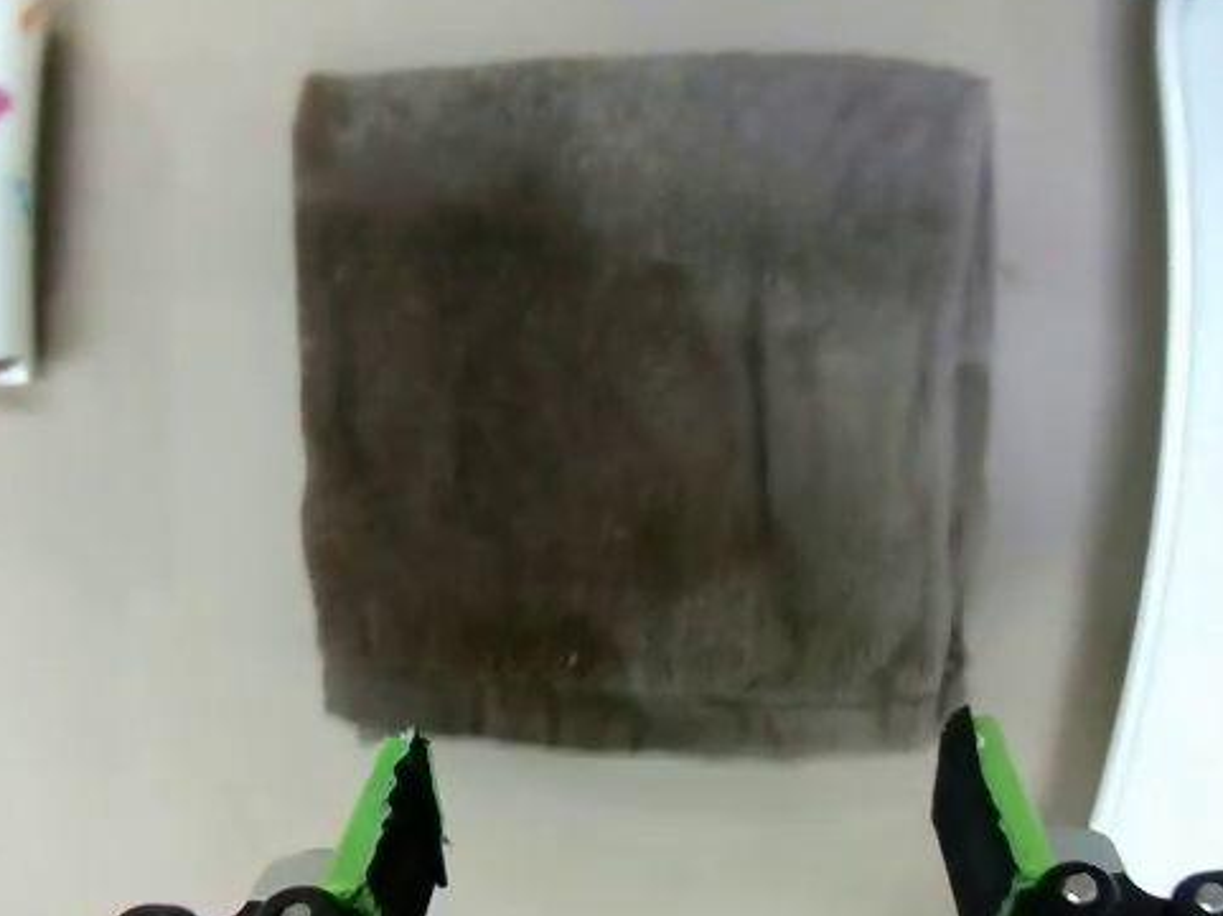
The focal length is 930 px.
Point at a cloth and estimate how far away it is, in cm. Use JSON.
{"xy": [644, 390], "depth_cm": 19.9}
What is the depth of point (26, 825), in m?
0.268
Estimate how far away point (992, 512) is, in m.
0.200
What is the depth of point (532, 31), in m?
0.203
